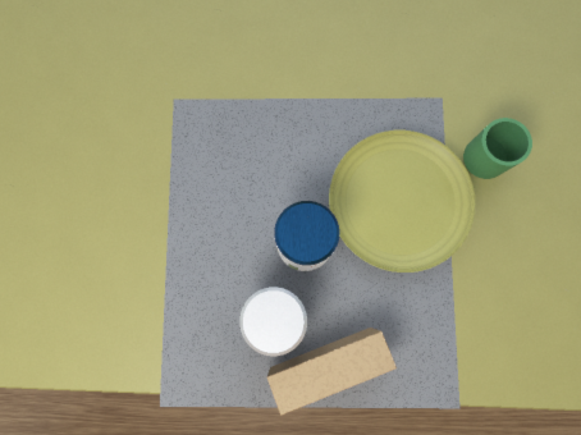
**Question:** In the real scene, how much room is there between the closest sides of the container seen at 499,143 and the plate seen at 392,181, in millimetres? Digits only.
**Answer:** 8

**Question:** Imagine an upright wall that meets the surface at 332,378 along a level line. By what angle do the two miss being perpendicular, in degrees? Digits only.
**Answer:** 0

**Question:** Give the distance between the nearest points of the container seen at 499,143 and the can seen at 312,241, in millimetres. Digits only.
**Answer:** 209

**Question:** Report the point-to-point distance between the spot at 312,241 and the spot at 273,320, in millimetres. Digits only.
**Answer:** 97

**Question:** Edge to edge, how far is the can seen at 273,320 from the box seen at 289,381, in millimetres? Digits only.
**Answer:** 18

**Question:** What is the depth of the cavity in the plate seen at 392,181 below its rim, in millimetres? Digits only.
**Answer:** 12

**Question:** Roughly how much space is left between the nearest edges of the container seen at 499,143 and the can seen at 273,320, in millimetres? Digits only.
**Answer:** 293

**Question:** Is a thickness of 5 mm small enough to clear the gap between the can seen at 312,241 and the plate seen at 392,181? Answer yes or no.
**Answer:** Yes.

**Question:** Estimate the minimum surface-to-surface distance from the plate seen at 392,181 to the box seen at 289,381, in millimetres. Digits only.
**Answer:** 76

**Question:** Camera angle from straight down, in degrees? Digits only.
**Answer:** 10

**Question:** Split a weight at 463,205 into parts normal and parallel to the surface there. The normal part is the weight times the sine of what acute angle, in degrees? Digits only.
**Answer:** 66

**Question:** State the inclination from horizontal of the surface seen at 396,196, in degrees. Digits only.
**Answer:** 0

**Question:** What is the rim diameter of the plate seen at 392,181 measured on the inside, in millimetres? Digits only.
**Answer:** 192

